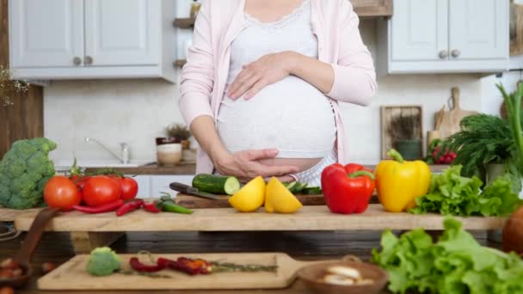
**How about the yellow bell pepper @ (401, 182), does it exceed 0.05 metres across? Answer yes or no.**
Yes

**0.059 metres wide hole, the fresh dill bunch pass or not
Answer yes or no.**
No

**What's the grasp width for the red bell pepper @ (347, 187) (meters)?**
0.082 metres

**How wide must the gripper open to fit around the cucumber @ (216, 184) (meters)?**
0.032 metres

